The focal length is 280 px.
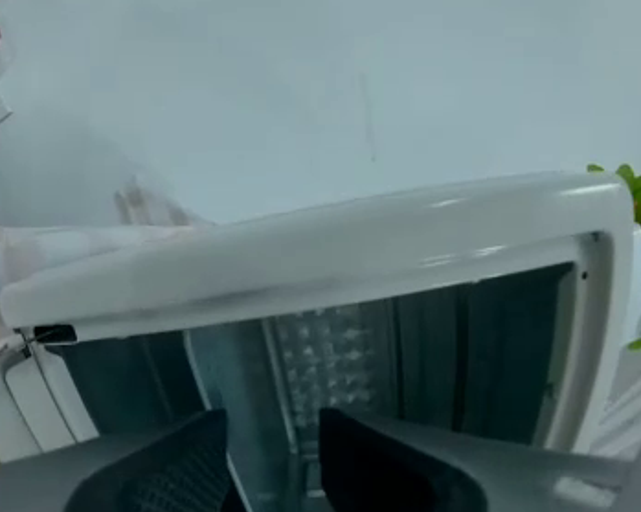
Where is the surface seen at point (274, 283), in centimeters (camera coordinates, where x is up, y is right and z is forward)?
(-0.7, -1.2, 7.1)

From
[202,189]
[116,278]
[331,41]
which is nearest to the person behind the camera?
[116,278]

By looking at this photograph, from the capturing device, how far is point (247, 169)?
472 mm

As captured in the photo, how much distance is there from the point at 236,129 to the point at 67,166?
341 millimetres

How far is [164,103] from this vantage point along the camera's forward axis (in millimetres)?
390

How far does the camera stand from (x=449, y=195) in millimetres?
72

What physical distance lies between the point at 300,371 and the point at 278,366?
3.0 cm

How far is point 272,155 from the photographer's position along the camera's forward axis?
471 mm

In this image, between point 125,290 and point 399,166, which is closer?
point 125,290

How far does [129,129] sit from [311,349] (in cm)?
47.5

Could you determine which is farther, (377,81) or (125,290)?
(377,81)

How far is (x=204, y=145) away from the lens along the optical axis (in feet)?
1.441

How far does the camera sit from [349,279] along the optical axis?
0.238 feet

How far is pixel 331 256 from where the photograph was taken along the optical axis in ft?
0.231

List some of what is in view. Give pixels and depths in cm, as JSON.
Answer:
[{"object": "tray", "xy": [294, 391], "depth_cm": 34.9}, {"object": "oven", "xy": [322, 254], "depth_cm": 7.0}]

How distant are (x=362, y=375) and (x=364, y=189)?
0.335 m

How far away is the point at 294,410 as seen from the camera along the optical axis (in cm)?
35.3

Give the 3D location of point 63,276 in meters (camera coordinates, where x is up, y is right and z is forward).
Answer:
(-0.005, -0.084, 0.067)
